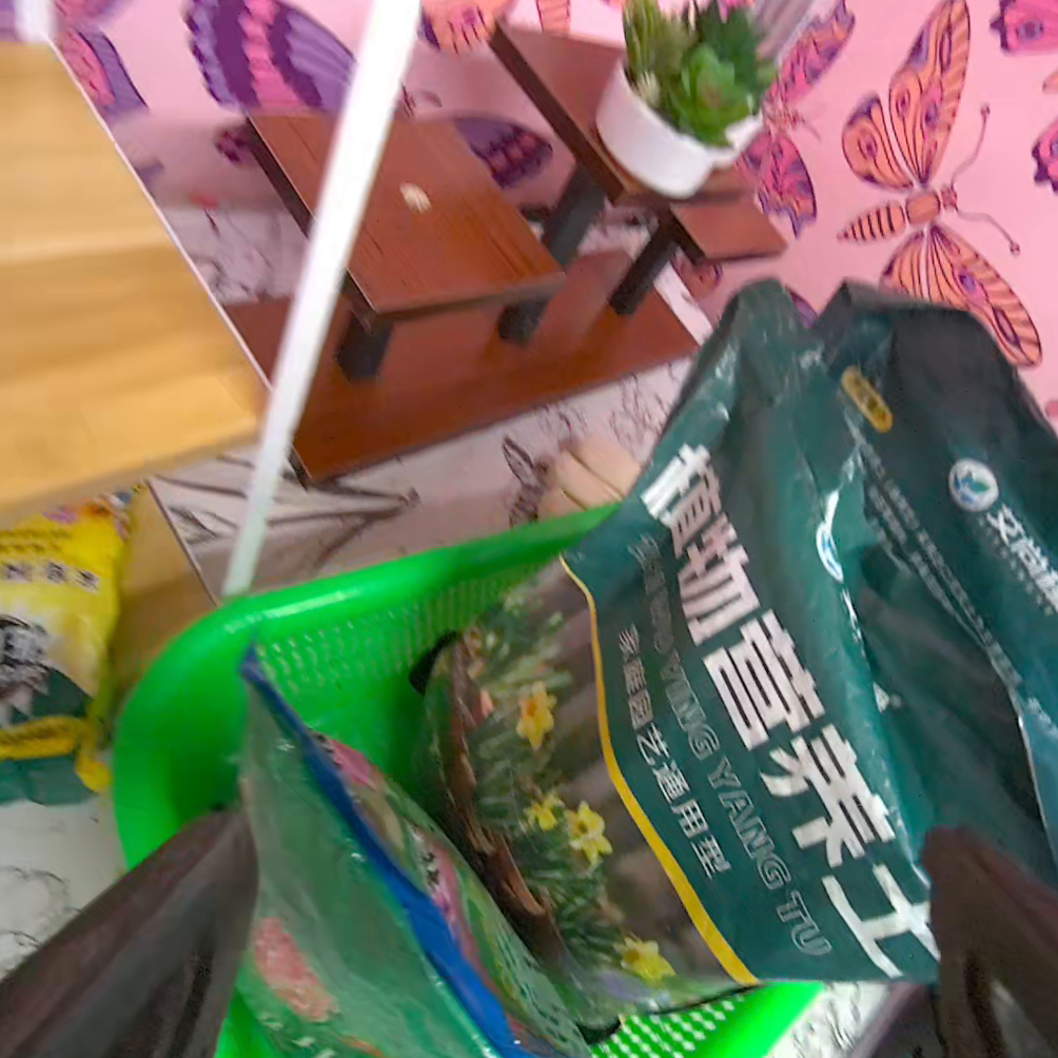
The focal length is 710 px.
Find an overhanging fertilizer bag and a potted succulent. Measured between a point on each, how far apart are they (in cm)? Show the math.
Overhanging fertilizer bag: at (863, 639), depth ≈ 24.6 cm
Potted succulent: at (680, 103), depth ≈ 38.7 cm
Offset across the image ≈ 24.4 cm
Depth offset = 38.7 − 24.6 = 14.1 cm
Straight-line distance = √(offset across the image² + depth offset²) = √(24.4² + 14.1²) = 28.2 cm
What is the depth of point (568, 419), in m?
0.64
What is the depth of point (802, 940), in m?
0.23
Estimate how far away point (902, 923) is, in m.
0.21
